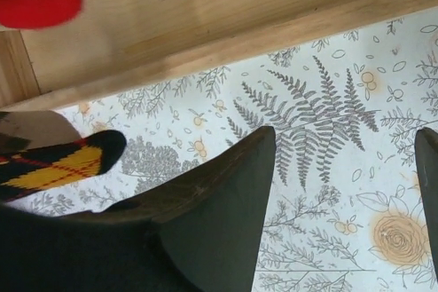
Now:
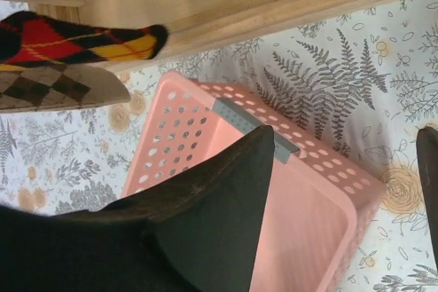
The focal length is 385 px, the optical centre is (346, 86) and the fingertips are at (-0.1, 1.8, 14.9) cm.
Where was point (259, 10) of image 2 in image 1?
[214, 47]
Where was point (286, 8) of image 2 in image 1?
[247, 45]
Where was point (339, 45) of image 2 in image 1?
[317, 76]
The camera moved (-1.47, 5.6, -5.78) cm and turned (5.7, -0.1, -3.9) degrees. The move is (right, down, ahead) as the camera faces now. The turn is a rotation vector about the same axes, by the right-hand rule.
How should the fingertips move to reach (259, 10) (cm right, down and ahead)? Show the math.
Match in image 1: (214, 47)
Lens distortion: small
With the camera's turn undone = (214, 47) rotated by (-5.7, 0.1, 3.9) degrees = (217, 77)
Disparity in y = 77 - 10 = 67 px
Pixels from centre = 77 - 86 = -9 px
Depth = (focal length × move down - pixels from centre × move ahead) / disparity = (385 × 5.6 - (-9) × (-5.78)) / 67 = (2156 - 52.02) / 67 = 2103.98 / 67 = 31.4 cm
Right of the camera = (x - centre x) × depth / focal length = (259 - 346) × 31.4 / 385 = -7.1 cm
Down from the camera = (y - centre y) × depth / focal length = (10 - 86) × 31.4 / 385 = -6.2 cm
Offset = (right, down, depth) - fingertips = (-7.1, -6.2, 31.4) - (-0.1, 1.8, 14.9) = (-7.0, -8.0, 16.5) cm
Is that point where the fingertips would close? no
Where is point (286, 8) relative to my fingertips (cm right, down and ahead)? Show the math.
Match in image 1: (247, 45)
Lens distortion: small
With the camera's turn undone = (247, 45) rotated by (-5.7, 0.1, 3.9) degrees = (250, 77)
Disparity in y = 77 - 8 = 69 px
Pixels from centre = 77 - 86 = -9 px
Depth = (focal length × move down - pixels from centre × move ahead) / disparity = (385 × 5.6 - (-9) × (-5.78)) / 69 = (2156 - 52.02) / 69 = 2103.98 / 69 = 30.5 cm
Right of the camera = (x - centre x) × depth / focal length = (286 - 346) × 30.5 / 385 = -4.8 cm
Down from the camera = (y - centre y) × depth / focal length = (8 - 86) × 30.5 / 385 = -6.2 cm
Offset = (right, down, depth) - fingertips = (-4.8, -6.2, 30.5) - (-0.1, 1.8, 14.9) = (-4.7, -8.0, 15.6) cm
Is that point where the fingertips would close? no
